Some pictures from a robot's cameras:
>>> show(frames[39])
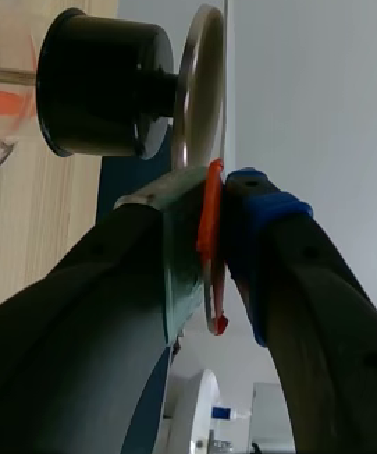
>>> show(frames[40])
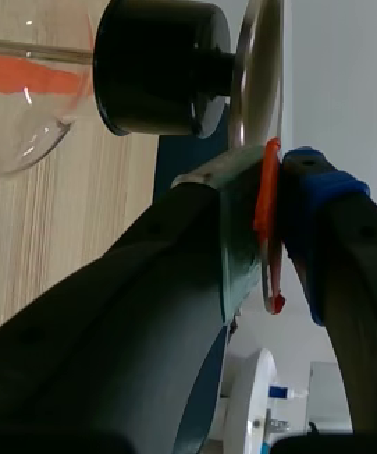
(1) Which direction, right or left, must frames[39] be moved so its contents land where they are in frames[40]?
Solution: Right
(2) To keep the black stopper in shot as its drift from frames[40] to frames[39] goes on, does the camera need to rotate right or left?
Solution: Left
